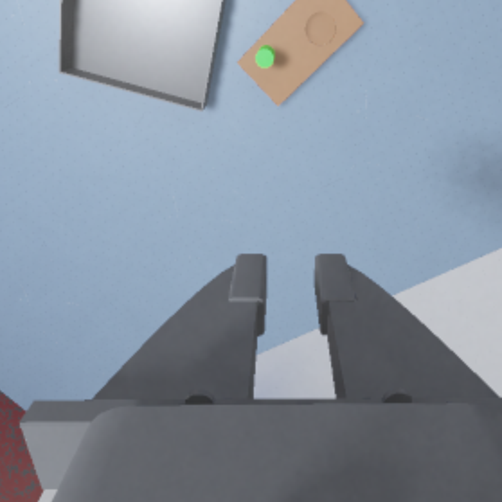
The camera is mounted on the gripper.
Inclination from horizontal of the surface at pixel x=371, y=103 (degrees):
0°
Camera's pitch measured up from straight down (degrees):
31°
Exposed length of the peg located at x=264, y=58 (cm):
3.9 centimeters
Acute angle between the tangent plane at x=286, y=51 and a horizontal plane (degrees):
0°
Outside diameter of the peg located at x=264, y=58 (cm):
1.7 centimeters
